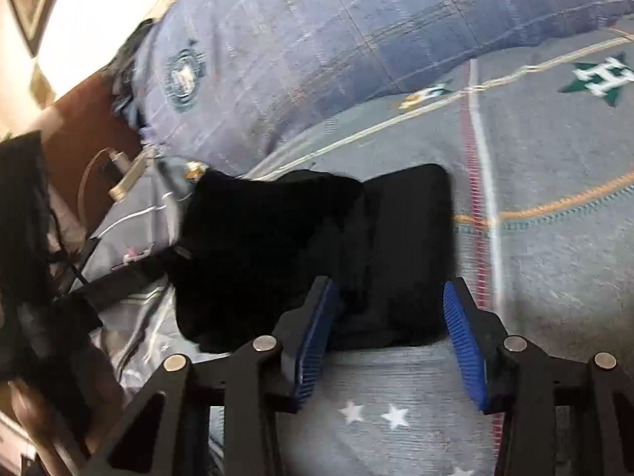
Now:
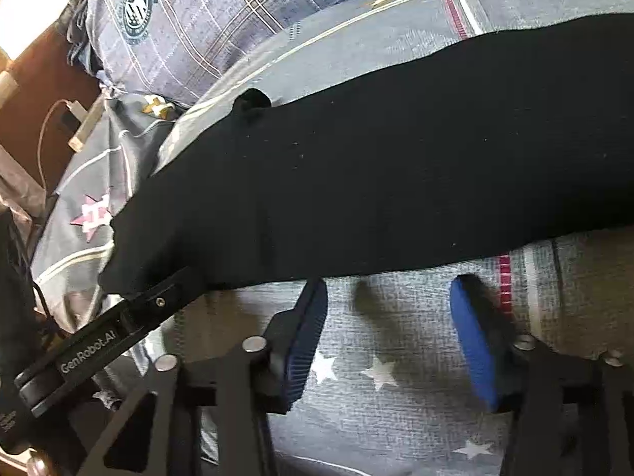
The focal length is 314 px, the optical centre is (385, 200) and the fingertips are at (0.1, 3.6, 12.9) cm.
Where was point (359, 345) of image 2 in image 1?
[380, 397]
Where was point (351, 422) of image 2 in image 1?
[369, 453]
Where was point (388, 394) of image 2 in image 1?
[399, 432]
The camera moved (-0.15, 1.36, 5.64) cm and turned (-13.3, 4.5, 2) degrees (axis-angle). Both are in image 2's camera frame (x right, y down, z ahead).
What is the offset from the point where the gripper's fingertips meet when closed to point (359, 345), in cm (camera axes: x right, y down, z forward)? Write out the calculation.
Same point in image 1: (380, 397)
Lens distortion: too large to triangulate
Depth by eye ~ 13.0 cm
Right of the camera ~ -1.2 cm
Down from the camera ~ 6.5 cm
Offset = (right, down, depth) - fingertips = (-1.2, 6.5, 13.0) - (0.1, 3.6, 12.9) = (-1.3, 2.9, 0.1) cm
Between the fingers? no
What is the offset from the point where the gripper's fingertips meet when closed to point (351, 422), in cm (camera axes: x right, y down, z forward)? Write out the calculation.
Same point in image 1: (369, 453)
Lens distortion: too large to triangulate
Depth by eye ~ 11.8 cm
Right of the camera ~ -1.6 cm
Down from the camera ~ 10.2 cm
Offset = (right, down, depth) - fingertips = (-1.6, 10.2, 11.8) - (0.1, 3.6, 12.9) = (-1.7, 6.6, -1.1) cm
Between the fingers? no
